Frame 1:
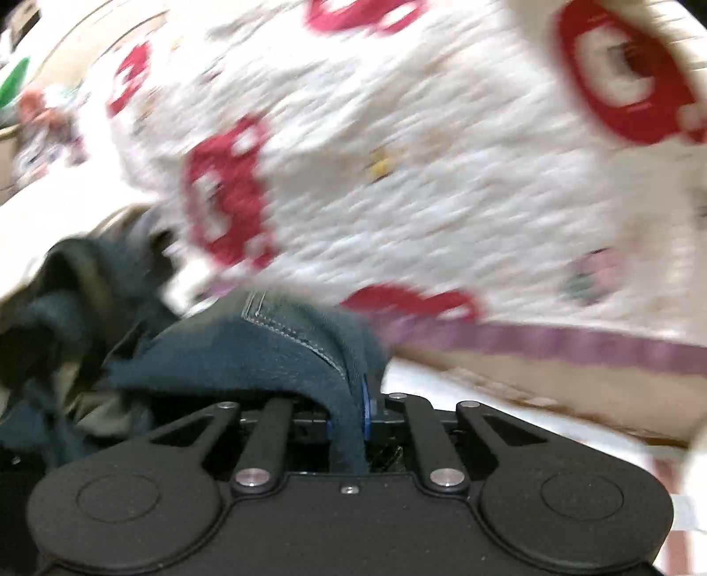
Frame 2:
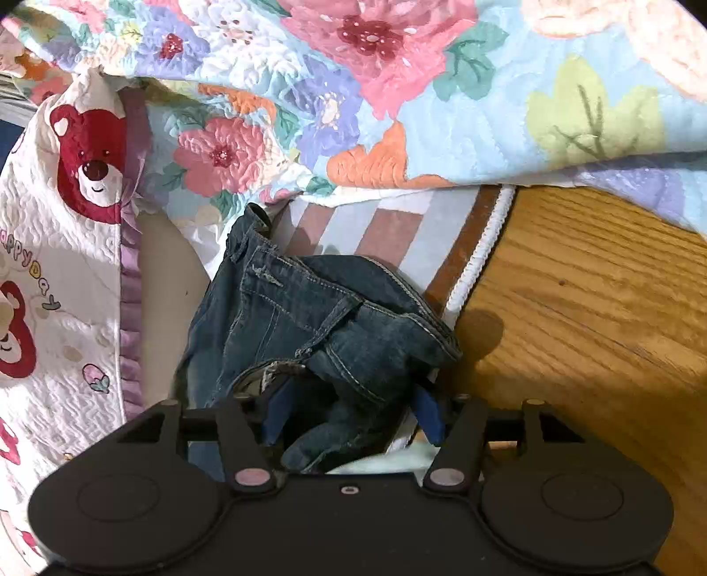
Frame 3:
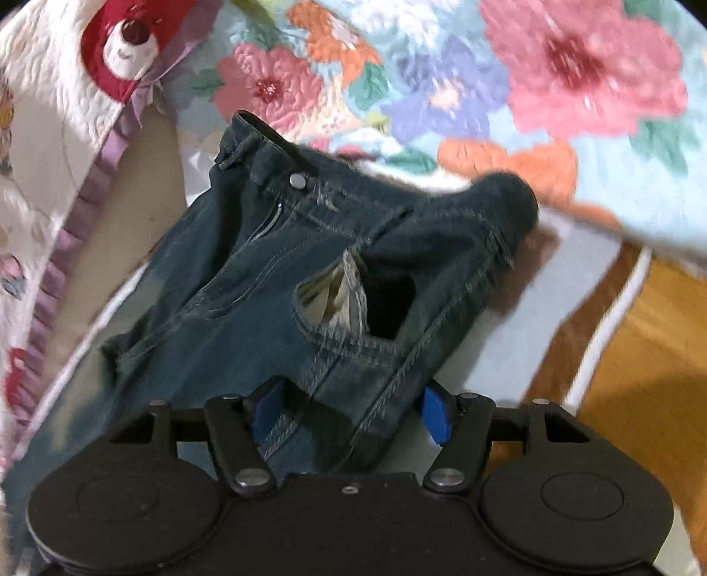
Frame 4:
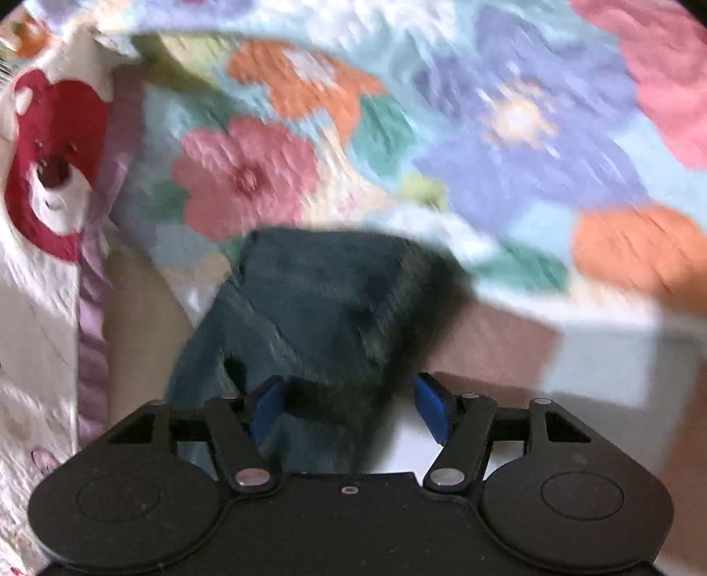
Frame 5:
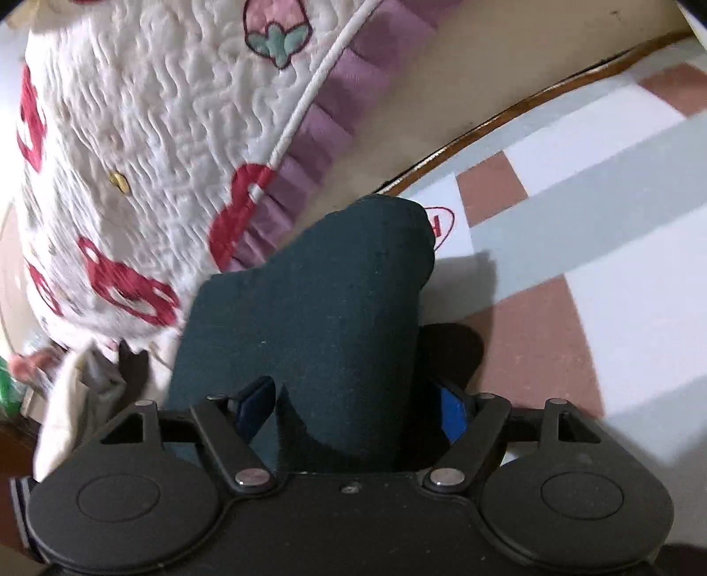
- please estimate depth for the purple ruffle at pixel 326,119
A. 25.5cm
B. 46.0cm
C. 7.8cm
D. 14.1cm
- A
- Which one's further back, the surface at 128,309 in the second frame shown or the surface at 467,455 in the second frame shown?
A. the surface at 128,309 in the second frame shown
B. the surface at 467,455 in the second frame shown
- A
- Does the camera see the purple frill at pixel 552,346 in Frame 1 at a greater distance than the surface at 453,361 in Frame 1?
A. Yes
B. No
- B
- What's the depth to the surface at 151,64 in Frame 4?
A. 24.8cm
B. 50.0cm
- A
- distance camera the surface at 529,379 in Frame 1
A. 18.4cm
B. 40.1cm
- B
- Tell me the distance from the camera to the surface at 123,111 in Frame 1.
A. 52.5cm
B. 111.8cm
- A
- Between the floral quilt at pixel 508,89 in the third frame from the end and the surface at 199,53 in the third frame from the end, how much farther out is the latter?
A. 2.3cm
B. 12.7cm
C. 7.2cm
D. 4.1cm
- B
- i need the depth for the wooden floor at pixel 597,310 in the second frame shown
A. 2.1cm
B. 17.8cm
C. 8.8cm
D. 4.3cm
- C
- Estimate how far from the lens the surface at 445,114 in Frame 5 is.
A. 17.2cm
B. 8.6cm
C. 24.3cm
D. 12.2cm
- C
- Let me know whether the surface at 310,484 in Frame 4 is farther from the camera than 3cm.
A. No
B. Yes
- B
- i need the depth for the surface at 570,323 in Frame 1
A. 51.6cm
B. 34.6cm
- B
